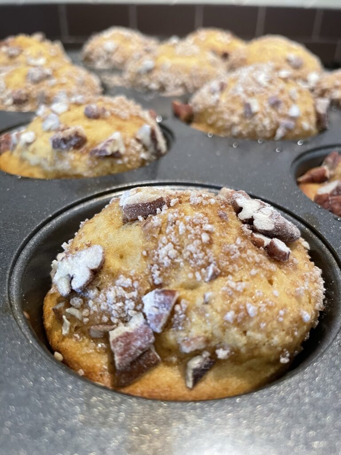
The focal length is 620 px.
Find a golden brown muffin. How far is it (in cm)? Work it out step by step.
Location: (182, 294)
Edges: (43, 305), (321, 285)
Size in the image = √((321 - 43)² + (305 - 285)²) = 279 px
True size ≈ 6.5 cm
Distance from the camera = focal length × true size / size in the image = 620 × 6.5 / 279 = 14.4 cm
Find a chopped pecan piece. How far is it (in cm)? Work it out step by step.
Location: (263, 218)
Edges: (231, 197), (297, 238)
Size in the image = √((297 - 231)² + (238 - 197)²) = 78 px
True size ≈ 1.9 cm
Distance from the camera = focal length × true size / size in the image = 620 × 1.9 / 78 = 15.1 cm
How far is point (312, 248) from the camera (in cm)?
17.1
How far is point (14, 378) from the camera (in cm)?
13.2
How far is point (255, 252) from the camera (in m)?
0.15
